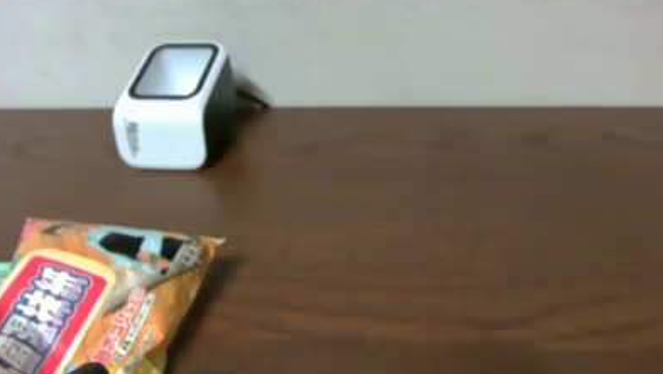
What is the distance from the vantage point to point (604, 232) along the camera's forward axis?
1.232 feet

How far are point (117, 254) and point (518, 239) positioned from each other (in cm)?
26.1

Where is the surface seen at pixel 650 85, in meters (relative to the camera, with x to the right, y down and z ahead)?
(0.326, -0.104, 0.534)

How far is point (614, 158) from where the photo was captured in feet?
1.515

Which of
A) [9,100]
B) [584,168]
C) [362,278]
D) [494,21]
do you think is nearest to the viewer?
[362,278]

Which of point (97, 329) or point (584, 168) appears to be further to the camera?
point (584, 168)

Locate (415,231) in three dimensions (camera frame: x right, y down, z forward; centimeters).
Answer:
(6.3, 3.3, 40.1)

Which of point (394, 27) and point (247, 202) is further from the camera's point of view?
point (394, 27)

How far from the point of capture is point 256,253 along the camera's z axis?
15.72 inches

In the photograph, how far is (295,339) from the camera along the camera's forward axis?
32.3 cm

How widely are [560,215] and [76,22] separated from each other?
1.749 feet

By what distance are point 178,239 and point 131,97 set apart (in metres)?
0.209

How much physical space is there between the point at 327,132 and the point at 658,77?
1.117 feet

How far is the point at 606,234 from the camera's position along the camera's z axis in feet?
1.232

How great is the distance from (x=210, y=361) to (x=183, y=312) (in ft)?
0.110

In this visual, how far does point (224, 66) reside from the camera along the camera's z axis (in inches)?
20.94

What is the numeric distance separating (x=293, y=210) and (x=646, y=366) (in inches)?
10.63

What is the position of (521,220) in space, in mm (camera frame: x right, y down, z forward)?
(142, 25, 398)

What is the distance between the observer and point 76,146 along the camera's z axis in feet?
1.914

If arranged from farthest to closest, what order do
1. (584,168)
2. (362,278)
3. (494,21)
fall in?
(494,21), (584,168), (362,278)

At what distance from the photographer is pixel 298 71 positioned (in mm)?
599

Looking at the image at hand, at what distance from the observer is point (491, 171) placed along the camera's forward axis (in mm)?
462

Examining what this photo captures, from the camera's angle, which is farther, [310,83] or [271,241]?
[310,83]
